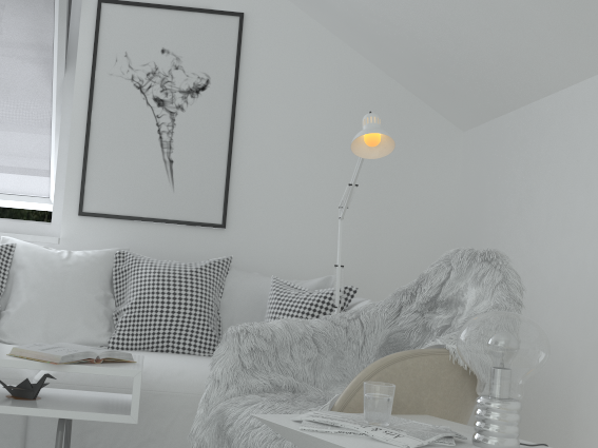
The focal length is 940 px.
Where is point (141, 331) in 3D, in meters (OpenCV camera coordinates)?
(-0.66, 0.45, 3.89)

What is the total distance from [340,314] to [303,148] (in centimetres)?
177

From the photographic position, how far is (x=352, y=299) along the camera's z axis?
12.9ft

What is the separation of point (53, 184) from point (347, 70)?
5.43 feet

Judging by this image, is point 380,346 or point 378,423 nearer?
point 378,423

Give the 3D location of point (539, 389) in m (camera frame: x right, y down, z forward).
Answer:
(0.90, 0.62, 3.61)

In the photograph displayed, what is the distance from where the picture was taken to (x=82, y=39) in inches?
178

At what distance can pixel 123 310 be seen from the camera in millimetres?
3933

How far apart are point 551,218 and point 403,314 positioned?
0.99 m

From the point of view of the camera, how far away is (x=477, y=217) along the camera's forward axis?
176 inches

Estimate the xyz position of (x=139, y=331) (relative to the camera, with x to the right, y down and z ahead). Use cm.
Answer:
(-67, 45, 389)

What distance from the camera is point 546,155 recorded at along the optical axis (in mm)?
3750

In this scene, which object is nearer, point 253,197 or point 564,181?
point 564,181

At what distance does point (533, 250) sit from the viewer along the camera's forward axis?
12.4 feet

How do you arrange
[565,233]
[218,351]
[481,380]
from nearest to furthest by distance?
[481,380] → [218,351] → [565,233]

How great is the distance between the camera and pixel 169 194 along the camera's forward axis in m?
4.54

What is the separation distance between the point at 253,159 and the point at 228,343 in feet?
6.30

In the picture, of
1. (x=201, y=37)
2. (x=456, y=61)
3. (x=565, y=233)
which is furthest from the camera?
(x=201, y=37)

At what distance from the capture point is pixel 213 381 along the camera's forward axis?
2.75 meters

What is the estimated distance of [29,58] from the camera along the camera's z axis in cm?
460

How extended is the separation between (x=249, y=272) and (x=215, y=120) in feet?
2.70

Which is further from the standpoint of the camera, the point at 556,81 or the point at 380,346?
the point at 556,81

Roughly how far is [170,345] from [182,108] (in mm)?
1265
